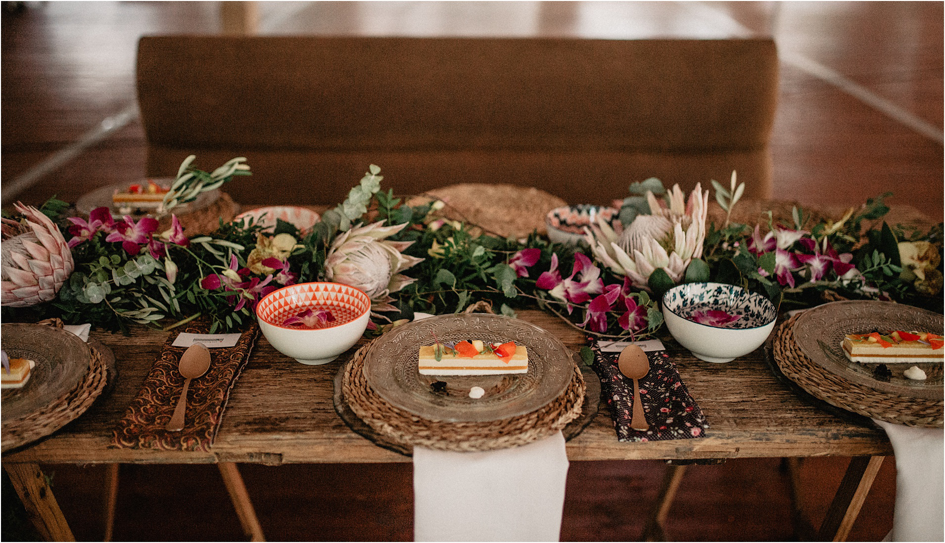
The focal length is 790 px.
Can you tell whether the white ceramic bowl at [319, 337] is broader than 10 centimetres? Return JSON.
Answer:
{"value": true}
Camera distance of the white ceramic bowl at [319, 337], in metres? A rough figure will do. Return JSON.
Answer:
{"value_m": 1.15}
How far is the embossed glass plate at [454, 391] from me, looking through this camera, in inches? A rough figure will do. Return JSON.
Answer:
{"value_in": 42}
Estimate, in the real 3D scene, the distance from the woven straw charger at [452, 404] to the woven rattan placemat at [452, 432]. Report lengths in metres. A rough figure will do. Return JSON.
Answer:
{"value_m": 0.05}
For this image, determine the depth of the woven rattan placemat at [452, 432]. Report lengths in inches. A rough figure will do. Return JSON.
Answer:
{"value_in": 40}
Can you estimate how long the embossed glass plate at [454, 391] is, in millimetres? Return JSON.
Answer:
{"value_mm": 288}
